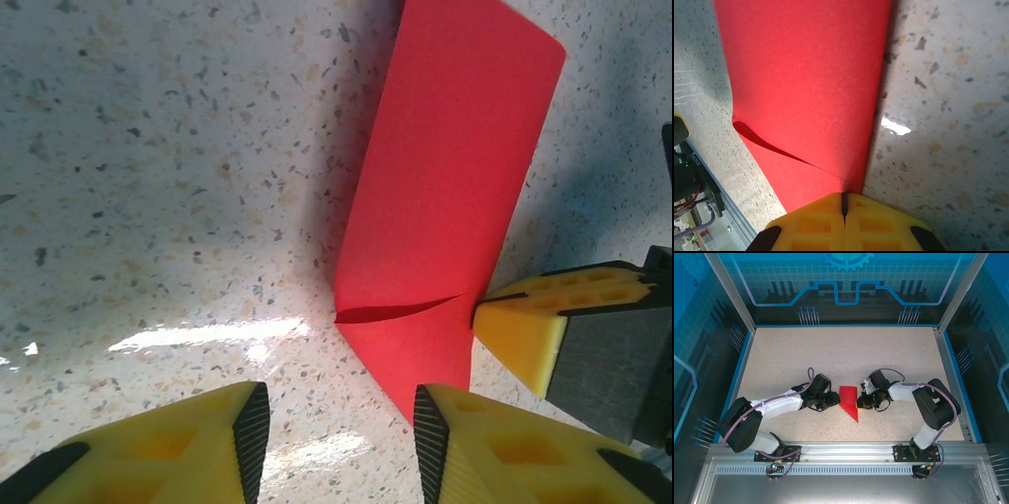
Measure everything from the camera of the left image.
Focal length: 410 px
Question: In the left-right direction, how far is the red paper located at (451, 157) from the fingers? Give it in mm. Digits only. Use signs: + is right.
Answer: 38

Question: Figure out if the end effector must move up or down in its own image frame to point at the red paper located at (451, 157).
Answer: up

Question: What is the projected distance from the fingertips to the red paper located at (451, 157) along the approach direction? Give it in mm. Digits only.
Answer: 77

